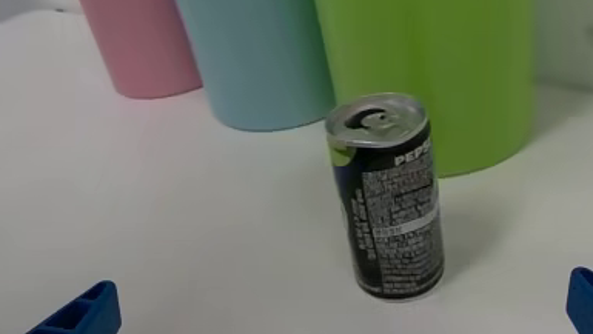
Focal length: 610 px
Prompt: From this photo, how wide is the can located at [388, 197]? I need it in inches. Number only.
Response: 2.0

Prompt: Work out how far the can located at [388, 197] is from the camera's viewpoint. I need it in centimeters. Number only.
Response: 30.0

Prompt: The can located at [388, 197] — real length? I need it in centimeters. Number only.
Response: 11.3

